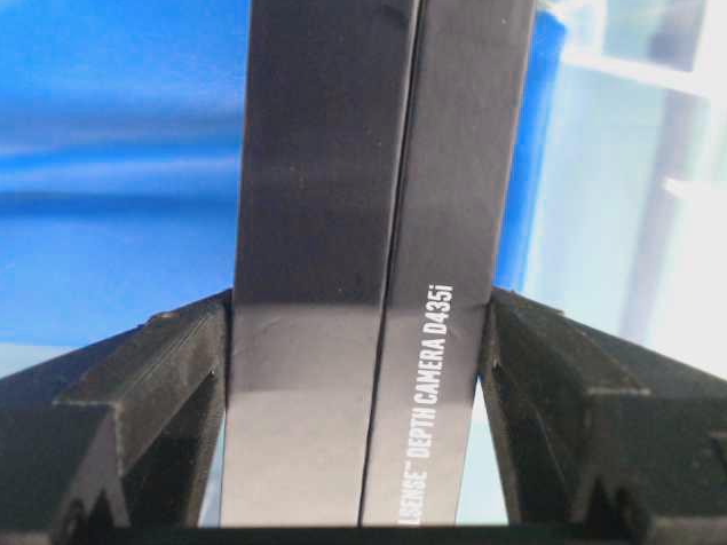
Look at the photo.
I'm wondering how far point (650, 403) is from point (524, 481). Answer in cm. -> 3.8 centimeters
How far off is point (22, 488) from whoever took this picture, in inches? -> 2.9 inches
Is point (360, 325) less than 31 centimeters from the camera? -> Yep
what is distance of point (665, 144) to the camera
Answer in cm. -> 30.7 centimeters
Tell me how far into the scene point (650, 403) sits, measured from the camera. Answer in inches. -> 3.5 inches
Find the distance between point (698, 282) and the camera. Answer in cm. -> 32.2 centimeters
